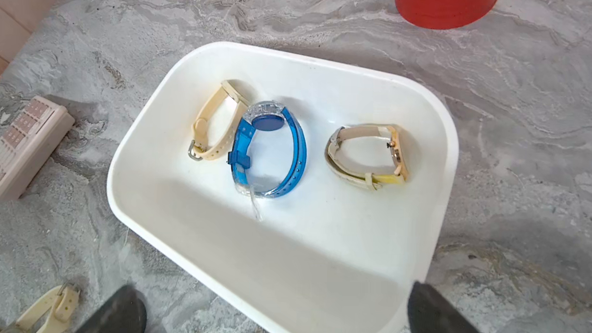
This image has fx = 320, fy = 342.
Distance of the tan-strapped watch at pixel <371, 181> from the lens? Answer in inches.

Roughly 9.4 in from the viewpoint.

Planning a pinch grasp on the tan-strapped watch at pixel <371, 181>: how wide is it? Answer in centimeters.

5.7 cm, roughly.

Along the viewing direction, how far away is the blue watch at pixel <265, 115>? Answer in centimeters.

Roughly 28.4 cm.

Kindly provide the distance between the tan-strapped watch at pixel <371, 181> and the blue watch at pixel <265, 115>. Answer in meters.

~0.103 m

